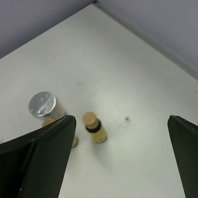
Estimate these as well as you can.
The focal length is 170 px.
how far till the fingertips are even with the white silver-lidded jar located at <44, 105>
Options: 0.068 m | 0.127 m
0.127 m
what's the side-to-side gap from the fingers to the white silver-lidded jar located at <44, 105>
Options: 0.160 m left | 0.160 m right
0.160 m left
